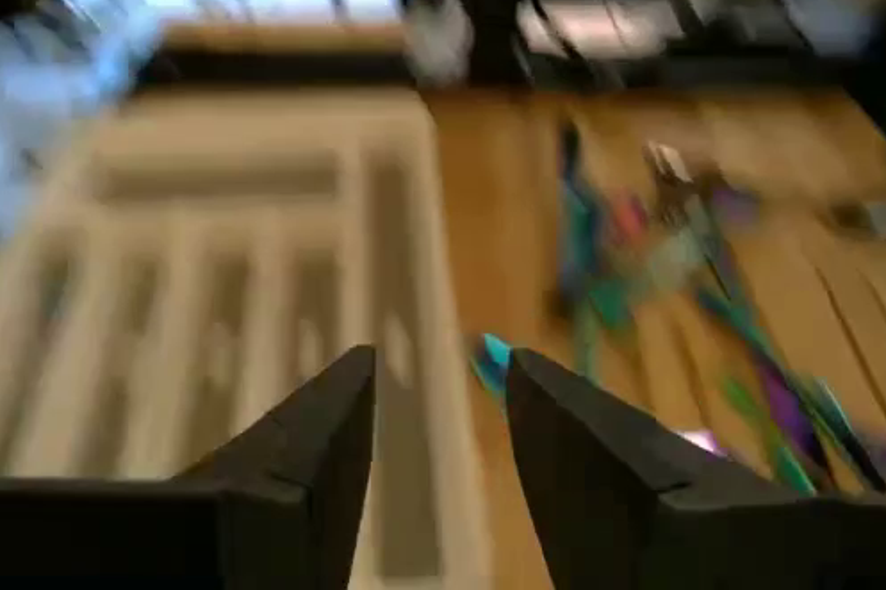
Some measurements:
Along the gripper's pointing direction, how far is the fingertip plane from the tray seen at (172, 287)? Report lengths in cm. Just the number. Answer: 28.3
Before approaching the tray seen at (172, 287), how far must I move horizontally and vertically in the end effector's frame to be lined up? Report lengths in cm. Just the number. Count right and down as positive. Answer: -16.6, 9.2
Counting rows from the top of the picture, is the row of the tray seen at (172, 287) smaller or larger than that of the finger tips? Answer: smaller
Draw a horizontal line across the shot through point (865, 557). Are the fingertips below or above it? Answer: above
